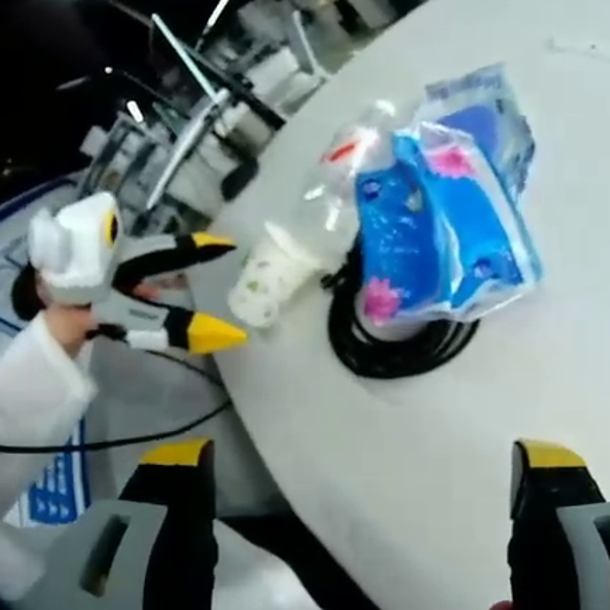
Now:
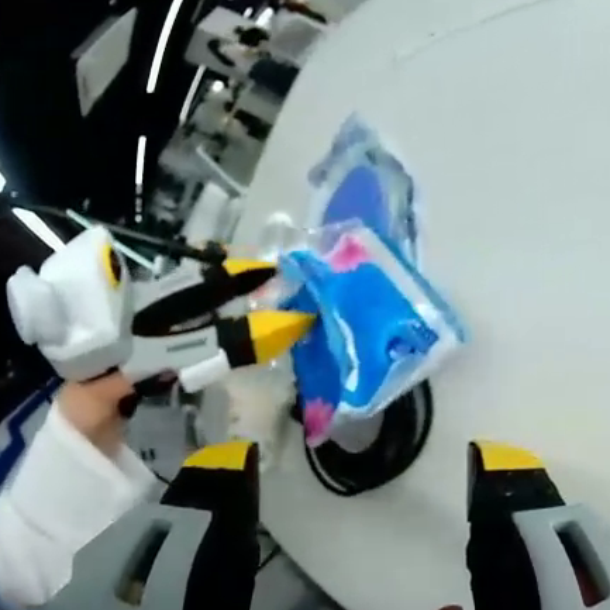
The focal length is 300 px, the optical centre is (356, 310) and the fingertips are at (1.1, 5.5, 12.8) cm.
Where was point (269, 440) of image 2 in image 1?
[284, 298]
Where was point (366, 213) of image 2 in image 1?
[480, 146]
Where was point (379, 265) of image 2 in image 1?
[484, 188]
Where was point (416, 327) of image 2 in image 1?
[507, 260]
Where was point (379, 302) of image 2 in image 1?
[480, 221]
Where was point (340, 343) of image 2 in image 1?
[444, 241]
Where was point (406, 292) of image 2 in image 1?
[506, 227]
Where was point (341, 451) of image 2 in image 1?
[364, 333]
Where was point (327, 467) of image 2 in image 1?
[342, 341]
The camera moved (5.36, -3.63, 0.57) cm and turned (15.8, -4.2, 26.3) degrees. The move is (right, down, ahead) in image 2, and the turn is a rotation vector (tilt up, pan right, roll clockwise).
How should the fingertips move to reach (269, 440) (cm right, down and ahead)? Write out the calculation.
Match in image 1: (284, 298)
Lens distortion: too large to triangulate
Estimated depth ≈ 24.5 cm
Right of the camera ≈ -7.9 cm
Down from the camera ≈ 11.8 cm
From the fingertips = (right, down, depth) − fingertips = (-7.9, 11.8, 24.5) − (1.1, 5.5, 12.8) = (-9.0, 6.3, 11.7) cm
Between the fingers? no
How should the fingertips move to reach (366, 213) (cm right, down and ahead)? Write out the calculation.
Match in image 1: (480, 146)
Lens distortion: too large to triangulate
Estimated depth ≈ 23.4 cm
Right of the camera ≈ 0.8 cm
Down from the camera ≈ -7.9 cm
From the fingertips = (right, down, depth) − fingertips = (0.8, -7.9, 23.4) − (1.1, 5.5, 12.8) = (-0.3, -13.4, 10.6) cm
Between the fingers? no
